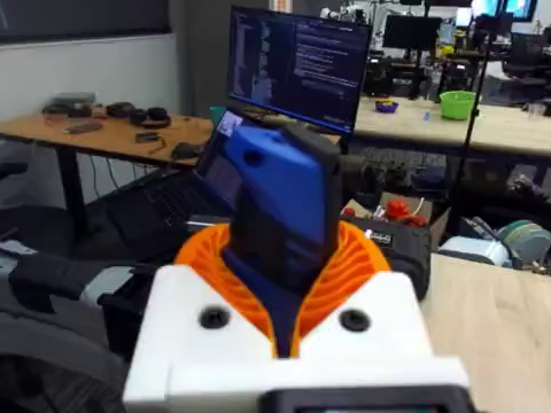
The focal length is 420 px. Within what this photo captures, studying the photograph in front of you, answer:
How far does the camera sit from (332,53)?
4.588ft

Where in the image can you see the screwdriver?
[277, 218]

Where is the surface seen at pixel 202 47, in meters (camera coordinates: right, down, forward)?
(-0.562, -1.228, 3.211)

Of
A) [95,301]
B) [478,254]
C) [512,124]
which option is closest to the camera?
[95,301]

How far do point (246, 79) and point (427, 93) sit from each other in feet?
11.781

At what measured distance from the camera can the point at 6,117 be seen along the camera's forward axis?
6.846ft

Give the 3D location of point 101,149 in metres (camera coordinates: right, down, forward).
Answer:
(-0.693, -0.227, 1.659)

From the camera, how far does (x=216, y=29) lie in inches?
122.20

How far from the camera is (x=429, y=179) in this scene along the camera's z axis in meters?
2.808

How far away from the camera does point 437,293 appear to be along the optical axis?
726 millimetres

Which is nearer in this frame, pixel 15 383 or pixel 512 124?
pixel 15 383

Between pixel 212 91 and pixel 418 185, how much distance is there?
67.60 inches

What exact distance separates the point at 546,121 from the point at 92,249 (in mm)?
2660

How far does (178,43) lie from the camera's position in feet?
10.937

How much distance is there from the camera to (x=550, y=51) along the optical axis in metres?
5.670

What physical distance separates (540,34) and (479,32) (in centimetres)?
147.9

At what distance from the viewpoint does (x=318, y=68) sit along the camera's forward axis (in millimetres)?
1445

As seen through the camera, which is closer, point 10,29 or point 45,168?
point 10,29
